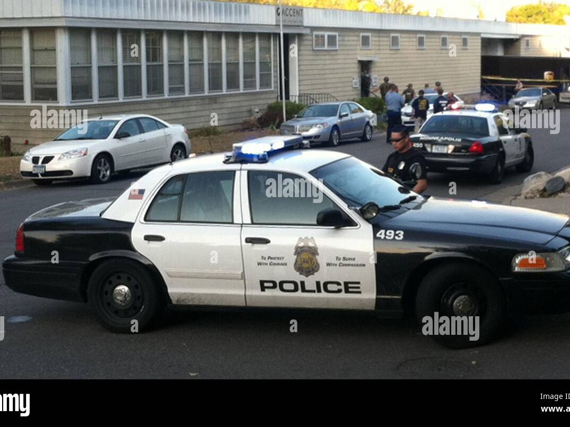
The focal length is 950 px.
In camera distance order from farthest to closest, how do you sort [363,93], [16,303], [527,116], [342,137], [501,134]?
[363,93], [527,116], [342,137], [501,134], [16,303]

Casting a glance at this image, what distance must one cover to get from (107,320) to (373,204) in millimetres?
2424

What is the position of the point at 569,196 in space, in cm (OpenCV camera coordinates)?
(466, -28, 1553)

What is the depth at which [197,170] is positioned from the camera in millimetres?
7894

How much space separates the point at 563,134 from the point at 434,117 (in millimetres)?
13205

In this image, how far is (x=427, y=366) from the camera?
681 cm

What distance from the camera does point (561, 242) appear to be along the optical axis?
711 cm

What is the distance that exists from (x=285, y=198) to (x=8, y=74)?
75.0ft

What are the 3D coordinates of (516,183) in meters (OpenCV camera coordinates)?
(4.52, -0.58, 18.53)

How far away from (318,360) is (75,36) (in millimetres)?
22708

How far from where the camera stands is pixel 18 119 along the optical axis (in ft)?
93.3

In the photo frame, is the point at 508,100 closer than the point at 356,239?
No

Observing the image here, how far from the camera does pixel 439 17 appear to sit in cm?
5201

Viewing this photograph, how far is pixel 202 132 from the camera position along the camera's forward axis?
104 ft

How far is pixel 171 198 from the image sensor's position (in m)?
7.88

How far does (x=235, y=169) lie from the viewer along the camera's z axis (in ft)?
25.5

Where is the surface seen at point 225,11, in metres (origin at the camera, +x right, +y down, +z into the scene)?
(-2.17, -7.30, 34.46)

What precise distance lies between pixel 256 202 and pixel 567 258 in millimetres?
2433

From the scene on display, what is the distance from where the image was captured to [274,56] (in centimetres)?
3826

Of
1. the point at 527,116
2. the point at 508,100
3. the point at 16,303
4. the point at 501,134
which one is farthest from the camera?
the point at 508,100

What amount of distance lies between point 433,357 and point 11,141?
23.7 metres

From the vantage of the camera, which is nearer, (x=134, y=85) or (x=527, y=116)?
(x=134, y=85)

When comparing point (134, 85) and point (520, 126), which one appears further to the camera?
point (134, 85)
